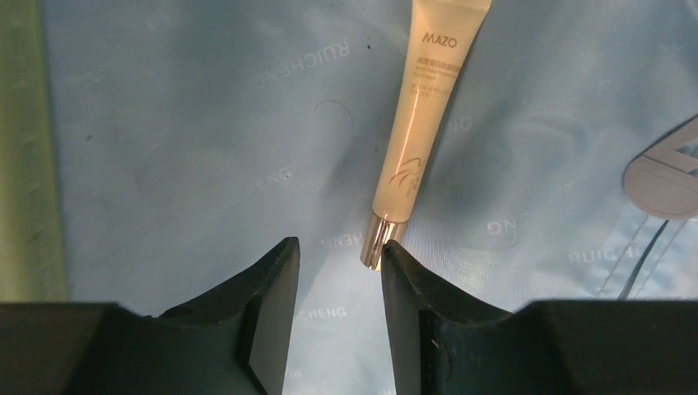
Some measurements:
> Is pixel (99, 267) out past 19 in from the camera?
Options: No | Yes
No
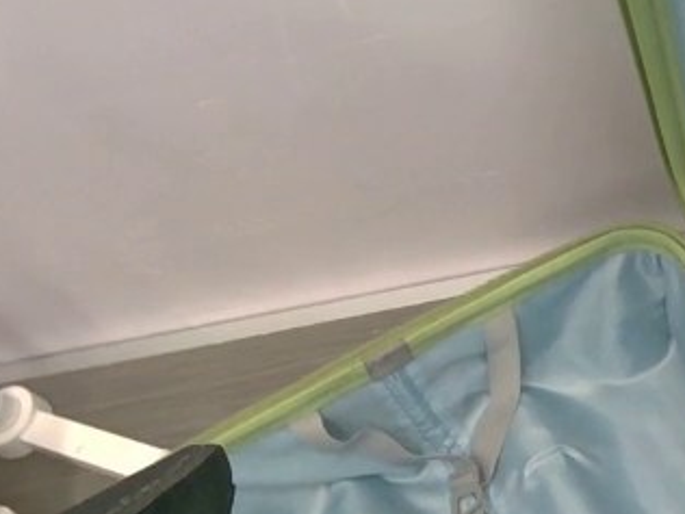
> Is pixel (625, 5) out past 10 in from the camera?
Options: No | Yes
Yes
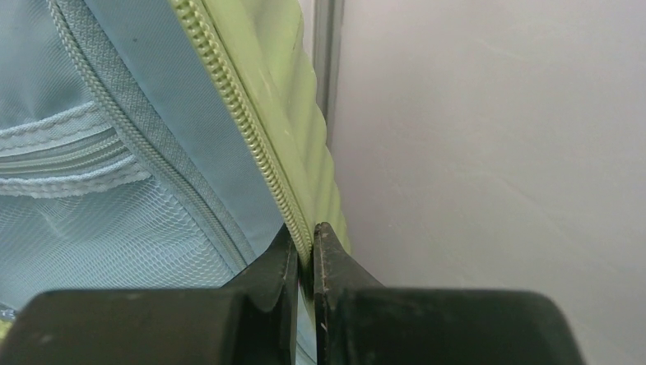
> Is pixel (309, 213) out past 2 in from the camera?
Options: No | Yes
Yes
